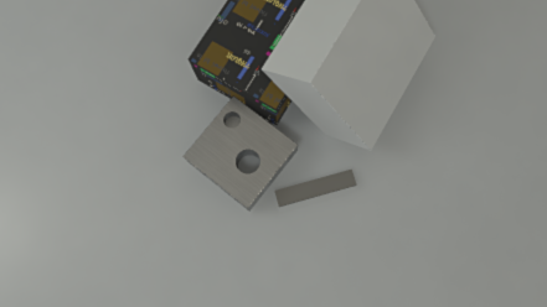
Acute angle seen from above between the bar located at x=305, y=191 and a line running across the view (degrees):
15
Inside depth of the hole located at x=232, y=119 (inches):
0.5
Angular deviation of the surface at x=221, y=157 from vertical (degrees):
90
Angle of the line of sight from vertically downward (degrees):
11
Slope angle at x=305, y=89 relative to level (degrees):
90
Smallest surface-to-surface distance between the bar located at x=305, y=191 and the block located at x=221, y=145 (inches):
0.2
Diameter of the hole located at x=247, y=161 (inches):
0.7
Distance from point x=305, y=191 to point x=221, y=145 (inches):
2.9
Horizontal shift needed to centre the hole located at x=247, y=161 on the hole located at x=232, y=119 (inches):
1.4
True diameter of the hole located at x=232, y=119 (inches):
0.5
